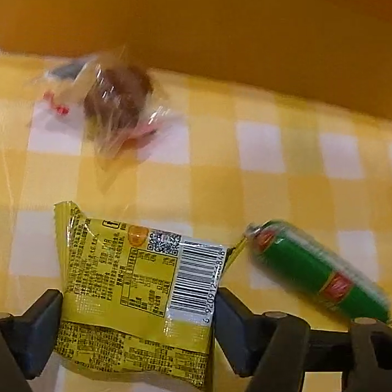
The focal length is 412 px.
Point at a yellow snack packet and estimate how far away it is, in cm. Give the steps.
Location: (139, 295)
Endpoints: (118, 375), (144, 226)
Apparent size = √((144 − 118)² + (375 − 226)²) = 151 px
Real size ≈ 5.8 cm
Depth = focal length × real size ÷ apparent size = 412 × 5.8 ÷ 151 = 15.8 cm
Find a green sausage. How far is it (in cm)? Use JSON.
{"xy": [321, 269], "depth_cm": 18.1}
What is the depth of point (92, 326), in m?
0.15
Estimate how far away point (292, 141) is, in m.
0.23
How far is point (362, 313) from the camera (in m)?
0.18
